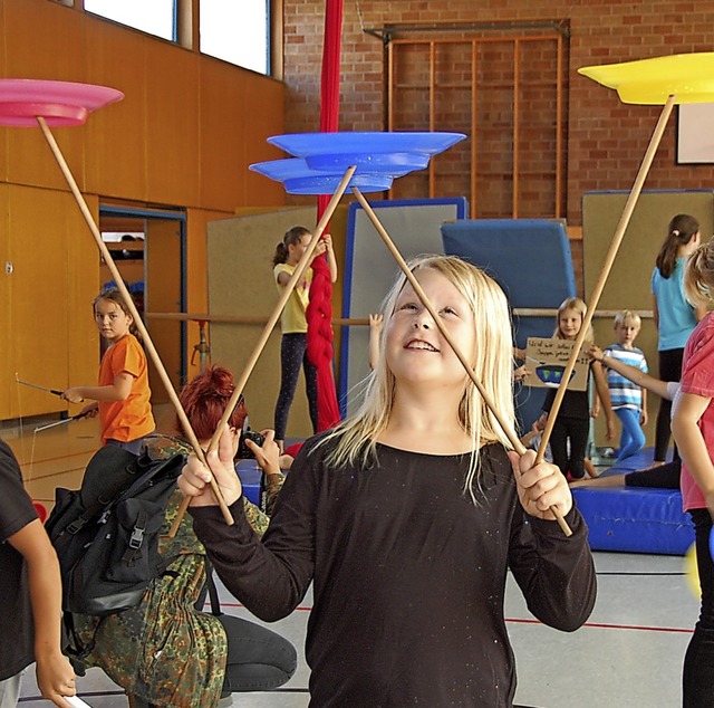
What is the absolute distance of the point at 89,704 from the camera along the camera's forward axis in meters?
2.78

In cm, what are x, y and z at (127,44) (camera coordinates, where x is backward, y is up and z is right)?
(-906, 253, -187)

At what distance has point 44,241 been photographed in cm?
821

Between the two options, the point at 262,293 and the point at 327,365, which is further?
the point at 262,293

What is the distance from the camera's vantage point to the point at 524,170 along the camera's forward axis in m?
10.4

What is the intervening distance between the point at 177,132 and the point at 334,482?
866 centimetres

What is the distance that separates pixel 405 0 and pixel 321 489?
31.6ft

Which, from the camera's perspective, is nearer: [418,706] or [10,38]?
[418,706]

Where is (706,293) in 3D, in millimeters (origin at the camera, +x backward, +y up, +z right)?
(-2135, 117, 673)

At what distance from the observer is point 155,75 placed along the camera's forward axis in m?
9.41

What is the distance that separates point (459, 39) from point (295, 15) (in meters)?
1.69

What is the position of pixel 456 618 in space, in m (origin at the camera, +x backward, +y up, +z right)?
(-1.41, -0.33, 0.13)

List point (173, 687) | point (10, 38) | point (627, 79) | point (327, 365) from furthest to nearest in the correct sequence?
point (10, 38)
point (327, 365)
point (173, 687)
point (627, 79)

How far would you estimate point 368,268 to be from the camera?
19.1 feet

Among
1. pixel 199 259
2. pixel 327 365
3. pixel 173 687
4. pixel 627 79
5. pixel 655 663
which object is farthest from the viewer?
pixel 199 259

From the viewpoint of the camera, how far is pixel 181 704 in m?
2.24

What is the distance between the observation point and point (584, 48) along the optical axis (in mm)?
10086

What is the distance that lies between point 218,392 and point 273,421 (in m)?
3.69

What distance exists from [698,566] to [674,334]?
122 inches

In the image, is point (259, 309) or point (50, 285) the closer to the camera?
point (259, 309)

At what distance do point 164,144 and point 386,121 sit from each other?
227 centimetres

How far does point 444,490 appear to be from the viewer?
146cm

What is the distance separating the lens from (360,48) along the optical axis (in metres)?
10.6
